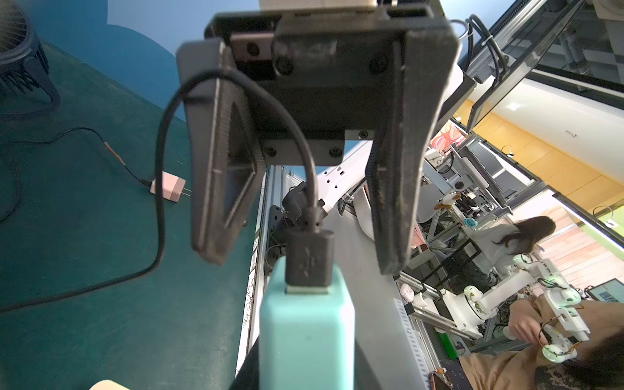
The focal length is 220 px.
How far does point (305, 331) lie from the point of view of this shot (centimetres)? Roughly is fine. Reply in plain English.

6 centimetres.

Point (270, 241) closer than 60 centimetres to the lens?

yes

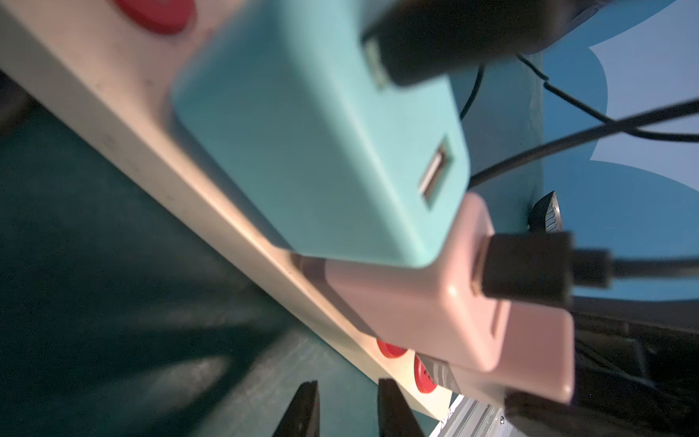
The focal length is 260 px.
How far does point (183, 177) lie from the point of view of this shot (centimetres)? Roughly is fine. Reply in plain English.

6 centimetres.

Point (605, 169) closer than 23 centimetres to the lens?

no

